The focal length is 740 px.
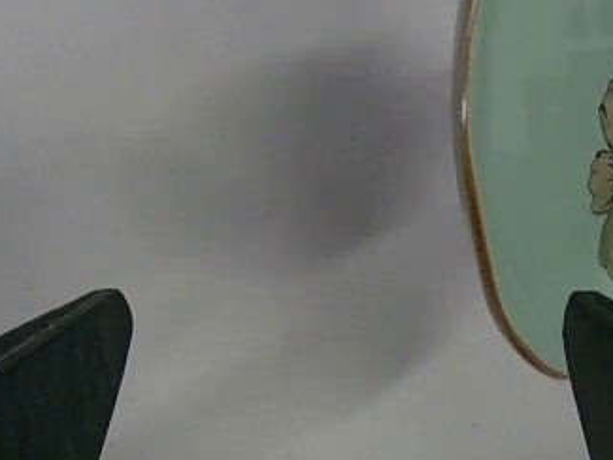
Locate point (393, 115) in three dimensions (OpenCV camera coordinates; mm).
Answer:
(55, -71, 457)

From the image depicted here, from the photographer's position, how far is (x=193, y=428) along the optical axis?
1.134 feet

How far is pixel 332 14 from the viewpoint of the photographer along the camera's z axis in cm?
44.0

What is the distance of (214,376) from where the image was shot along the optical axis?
356 millimetres

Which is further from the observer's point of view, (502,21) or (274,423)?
(274,423)

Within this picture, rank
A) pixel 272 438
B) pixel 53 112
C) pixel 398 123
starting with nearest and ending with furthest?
1. pixel 53 112
2. pixel 272 438
3. pixel 398 123

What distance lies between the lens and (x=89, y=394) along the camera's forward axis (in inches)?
5.31

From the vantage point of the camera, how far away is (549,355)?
8.91 inches

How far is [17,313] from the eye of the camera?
1.017ft

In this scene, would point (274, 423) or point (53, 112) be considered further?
point (274, 423)

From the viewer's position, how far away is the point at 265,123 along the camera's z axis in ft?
1.308

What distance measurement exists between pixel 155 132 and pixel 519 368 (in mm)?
287

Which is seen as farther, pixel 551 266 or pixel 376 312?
pixel 376 312

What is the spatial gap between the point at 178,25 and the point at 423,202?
0.182 m

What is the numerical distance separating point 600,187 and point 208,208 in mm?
187

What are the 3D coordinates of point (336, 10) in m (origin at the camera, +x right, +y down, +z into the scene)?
(0.019, -0.132, 0.443)

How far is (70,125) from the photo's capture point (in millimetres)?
336

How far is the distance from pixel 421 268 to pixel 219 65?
6.70 inches

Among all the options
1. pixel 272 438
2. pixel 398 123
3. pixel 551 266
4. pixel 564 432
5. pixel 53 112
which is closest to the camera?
pixel 551 266

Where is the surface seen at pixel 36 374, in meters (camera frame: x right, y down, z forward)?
(-0.040, 0.022, 0.114)

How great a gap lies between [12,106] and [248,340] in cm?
15.1

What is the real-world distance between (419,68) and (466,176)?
31.3 centimetres

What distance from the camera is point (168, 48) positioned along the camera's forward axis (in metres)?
0.372
